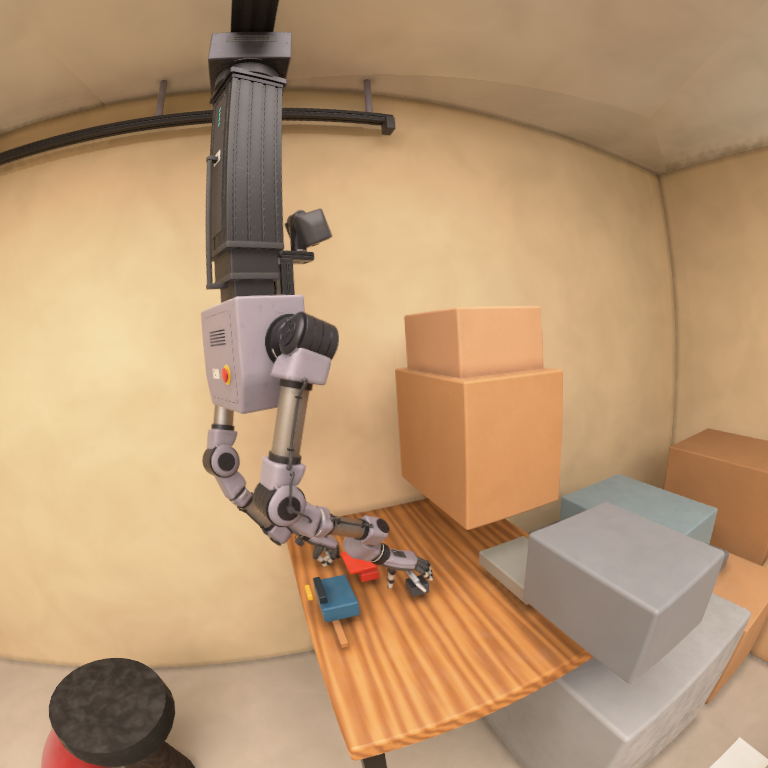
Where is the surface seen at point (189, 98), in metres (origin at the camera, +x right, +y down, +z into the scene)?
(-0.824, -1.210, 1.219)

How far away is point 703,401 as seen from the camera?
7.059ft

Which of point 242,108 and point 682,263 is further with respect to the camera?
point 682,263

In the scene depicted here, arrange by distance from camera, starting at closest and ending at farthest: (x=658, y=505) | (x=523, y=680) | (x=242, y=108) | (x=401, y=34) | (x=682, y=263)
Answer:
(x=523, y=680) → (x=242, y=108) → (x=401, y=34) → (x=658, y=505) → (x=682, y=263)

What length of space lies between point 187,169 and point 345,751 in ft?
7.748

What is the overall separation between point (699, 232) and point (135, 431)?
11.334ft

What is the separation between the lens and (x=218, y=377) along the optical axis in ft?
2.988

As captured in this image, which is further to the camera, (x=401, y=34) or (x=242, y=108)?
(x=401, y=34)

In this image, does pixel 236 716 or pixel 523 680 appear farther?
pixel 236 716

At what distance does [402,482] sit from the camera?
171.1cm

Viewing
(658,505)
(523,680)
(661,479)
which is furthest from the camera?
(661,479)

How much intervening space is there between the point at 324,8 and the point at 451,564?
191.9 cm

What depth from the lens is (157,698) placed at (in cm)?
79.2

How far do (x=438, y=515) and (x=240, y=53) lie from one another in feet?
5.765

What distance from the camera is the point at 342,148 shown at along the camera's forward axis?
1.466m

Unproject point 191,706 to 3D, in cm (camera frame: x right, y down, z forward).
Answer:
(-85.9, 143.9, 119.2)

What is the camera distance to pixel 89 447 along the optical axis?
1255mm

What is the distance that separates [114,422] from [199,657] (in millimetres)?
1218

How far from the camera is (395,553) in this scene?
1.029m

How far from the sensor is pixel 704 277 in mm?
2019

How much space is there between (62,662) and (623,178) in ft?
14.542

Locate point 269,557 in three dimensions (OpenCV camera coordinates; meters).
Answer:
(-0.495, 0.751, 1.544)

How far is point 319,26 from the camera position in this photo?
38.09 inches
